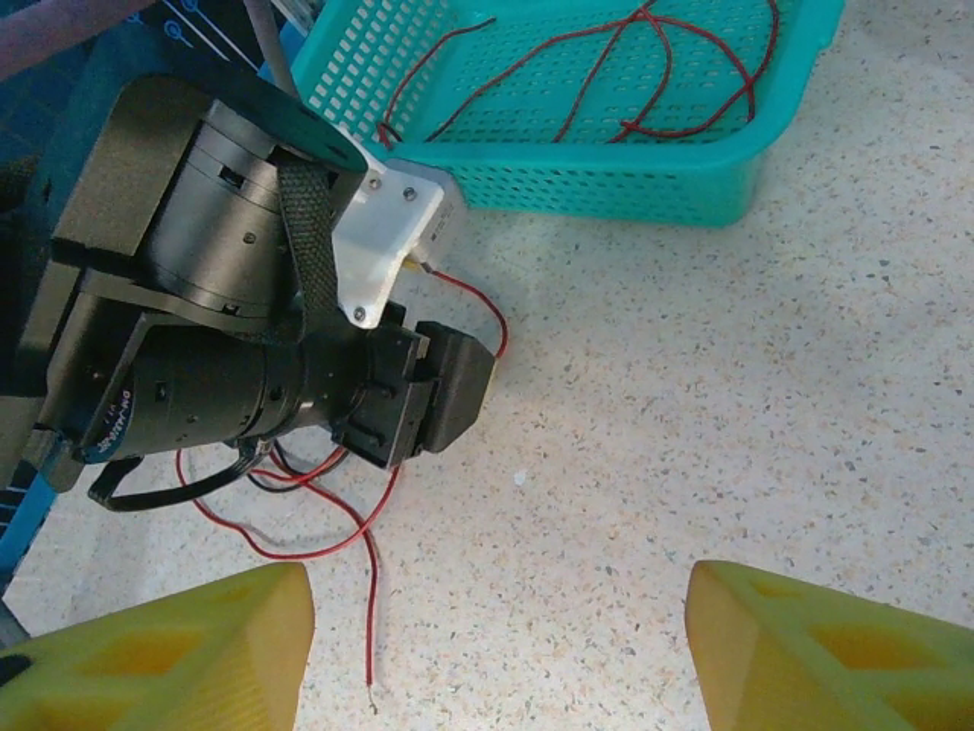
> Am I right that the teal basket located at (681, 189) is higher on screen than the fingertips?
yes
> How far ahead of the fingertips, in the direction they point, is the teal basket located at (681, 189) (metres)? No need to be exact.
approx. 0.23 m
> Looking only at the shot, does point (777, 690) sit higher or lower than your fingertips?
lower
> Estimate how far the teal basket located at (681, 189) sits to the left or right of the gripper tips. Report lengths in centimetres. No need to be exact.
9 cm right
